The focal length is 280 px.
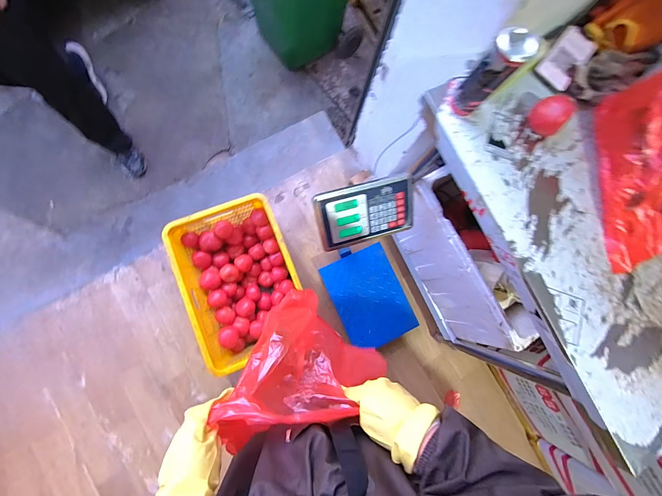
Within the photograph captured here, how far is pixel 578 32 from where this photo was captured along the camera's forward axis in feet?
1.796

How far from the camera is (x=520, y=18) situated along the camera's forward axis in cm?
46.1

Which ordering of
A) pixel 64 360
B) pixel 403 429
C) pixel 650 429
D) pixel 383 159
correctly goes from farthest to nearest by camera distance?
pixel 64 360, pixel 383 159, pixel 650 429, pixel 403 429

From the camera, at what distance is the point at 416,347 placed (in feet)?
3.634

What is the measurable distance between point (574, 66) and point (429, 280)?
641mm

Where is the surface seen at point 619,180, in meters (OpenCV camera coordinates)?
(0.498, -0.117, 0.486)

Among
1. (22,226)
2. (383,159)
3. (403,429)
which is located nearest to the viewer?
(403,429)

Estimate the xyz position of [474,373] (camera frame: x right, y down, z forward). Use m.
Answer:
(0.557, 0.489, 1.097)

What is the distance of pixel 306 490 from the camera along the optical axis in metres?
0.325

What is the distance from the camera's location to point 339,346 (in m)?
0.607

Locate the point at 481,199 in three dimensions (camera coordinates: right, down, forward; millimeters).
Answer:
(274, -89, 512)

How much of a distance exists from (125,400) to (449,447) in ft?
4.058

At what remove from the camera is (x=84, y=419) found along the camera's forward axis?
107.6 cm

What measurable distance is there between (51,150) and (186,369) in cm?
145.7

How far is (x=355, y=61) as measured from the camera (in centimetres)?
157.8

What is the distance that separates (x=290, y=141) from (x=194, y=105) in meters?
0.622

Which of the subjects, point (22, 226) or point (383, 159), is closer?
point (383, 159)

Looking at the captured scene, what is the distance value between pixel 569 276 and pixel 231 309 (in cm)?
94.9

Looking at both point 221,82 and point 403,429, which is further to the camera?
point 221,82

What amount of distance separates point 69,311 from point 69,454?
1.793 ft

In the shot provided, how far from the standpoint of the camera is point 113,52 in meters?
1.604

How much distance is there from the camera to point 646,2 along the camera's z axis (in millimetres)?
483
